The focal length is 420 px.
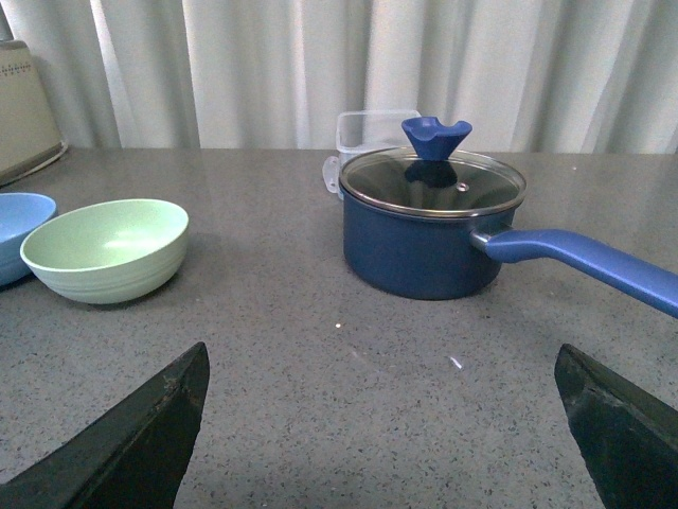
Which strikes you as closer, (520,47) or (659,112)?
(520,47)

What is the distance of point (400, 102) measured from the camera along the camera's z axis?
0.72m

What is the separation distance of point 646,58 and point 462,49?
0.33m

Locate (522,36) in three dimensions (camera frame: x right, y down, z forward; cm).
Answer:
(29.0, -35.3, 66.1)

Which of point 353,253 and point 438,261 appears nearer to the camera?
point 438,261

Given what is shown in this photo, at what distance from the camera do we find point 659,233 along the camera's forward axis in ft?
1.63

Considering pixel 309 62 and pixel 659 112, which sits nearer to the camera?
pixel 309 62

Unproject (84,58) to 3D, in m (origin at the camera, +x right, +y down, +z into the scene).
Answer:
(-0.446, -0.351, 0.730)

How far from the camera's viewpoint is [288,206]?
560mm

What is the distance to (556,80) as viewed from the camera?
2.438 feet

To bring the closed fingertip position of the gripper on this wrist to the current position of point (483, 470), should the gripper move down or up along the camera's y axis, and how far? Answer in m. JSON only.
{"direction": "down", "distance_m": 0.098}

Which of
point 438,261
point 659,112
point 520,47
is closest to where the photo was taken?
point 438,261

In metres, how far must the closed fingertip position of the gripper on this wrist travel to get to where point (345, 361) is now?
0.22

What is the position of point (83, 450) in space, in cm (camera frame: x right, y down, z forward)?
(-4.0, 3.0, 6.6)

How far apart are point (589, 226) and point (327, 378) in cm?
39.8

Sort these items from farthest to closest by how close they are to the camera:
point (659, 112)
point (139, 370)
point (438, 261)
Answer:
point (659, 112) → point (438, 261) → point (139, 370)

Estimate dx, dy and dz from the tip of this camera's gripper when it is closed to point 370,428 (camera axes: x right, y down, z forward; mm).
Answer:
(11, 84, 164)

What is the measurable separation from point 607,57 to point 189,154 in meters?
0.72

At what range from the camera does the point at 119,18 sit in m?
0.67

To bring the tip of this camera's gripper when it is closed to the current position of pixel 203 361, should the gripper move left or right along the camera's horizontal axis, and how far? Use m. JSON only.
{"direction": "left", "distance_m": 0.039}

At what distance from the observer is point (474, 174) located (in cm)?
39.3

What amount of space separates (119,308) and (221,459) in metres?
0.19

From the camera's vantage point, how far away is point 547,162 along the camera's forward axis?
71.5cm

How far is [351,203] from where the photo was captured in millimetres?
372

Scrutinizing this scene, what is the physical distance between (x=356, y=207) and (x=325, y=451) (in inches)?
7.81

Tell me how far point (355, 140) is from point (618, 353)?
1.824ft

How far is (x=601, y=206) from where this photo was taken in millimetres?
564
